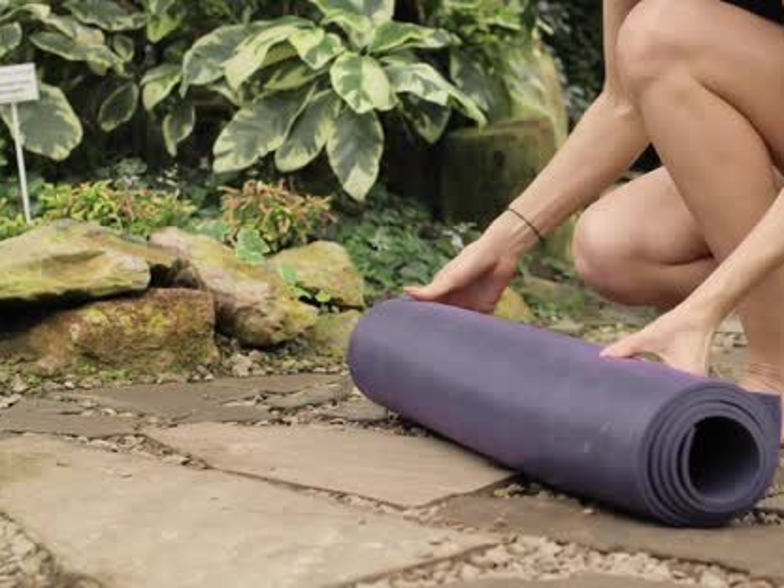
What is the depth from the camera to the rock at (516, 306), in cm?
405.9
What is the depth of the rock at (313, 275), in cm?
373.6
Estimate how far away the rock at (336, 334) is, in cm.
353.1
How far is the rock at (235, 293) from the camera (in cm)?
340.0
